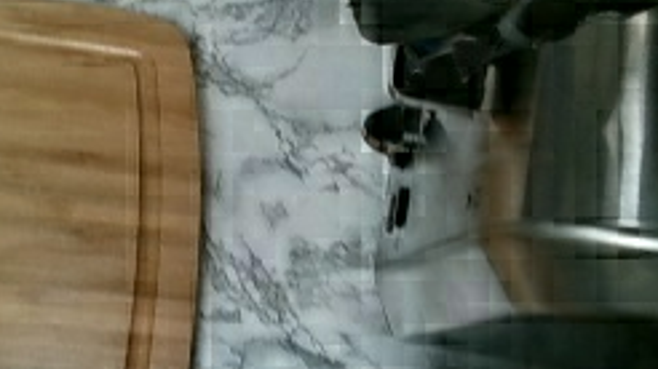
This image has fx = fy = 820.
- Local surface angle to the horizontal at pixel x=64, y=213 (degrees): 2 degrees
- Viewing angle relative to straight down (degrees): 14 degrees
